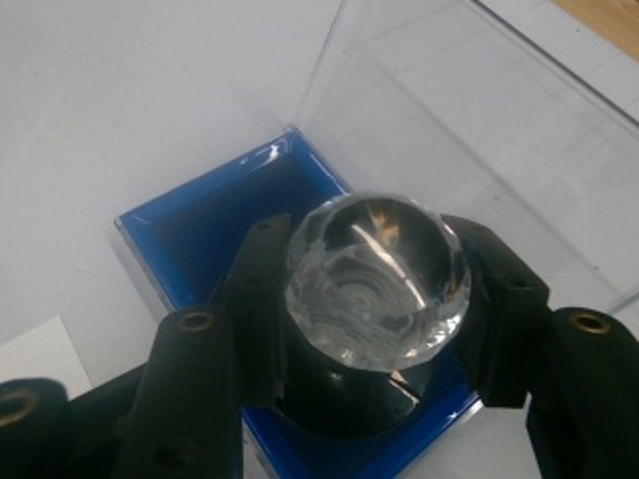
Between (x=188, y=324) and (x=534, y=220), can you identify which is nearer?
(x=188, y=324)

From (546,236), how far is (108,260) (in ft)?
0.630

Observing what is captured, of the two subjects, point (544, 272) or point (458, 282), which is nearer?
point (458, 282)

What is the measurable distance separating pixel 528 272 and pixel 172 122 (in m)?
0.184

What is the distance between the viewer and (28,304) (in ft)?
0.548

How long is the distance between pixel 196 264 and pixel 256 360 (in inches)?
3.59

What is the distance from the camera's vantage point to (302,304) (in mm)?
87

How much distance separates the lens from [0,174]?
193 mm

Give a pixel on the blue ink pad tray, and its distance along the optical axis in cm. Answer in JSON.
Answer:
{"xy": [206, 230], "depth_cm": 17.1}

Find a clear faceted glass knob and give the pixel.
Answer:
(378,280)

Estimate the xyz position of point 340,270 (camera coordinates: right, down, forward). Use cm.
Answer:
(0.4, 0.6, 8.9)

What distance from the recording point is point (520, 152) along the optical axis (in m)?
0.221

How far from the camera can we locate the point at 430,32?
26.2 centimetres

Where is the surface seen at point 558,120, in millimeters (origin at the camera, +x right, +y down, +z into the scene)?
(131, -65, 234)

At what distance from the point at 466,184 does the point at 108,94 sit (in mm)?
183

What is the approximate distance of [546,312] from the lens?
77 millimetres

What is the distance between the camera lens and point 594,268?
7.52 inches

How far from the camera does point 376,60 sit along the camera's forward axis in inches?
9.68

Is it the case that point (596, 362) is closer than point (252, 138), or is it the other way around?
point (596, 362)
